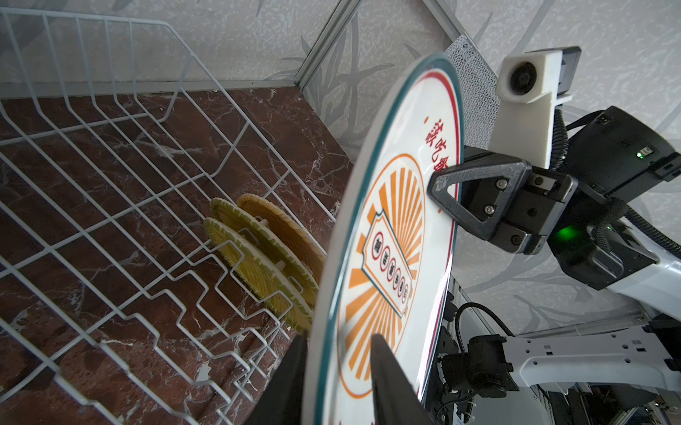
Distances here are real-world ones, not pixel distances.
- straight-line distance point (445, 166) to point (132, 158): 39.4 centimetres.
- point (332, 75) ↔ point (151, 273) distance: 66.2 centimetres.
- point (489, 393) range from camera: 44.2 centimetres.
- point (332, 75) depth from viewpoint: 72.1 centimetres.
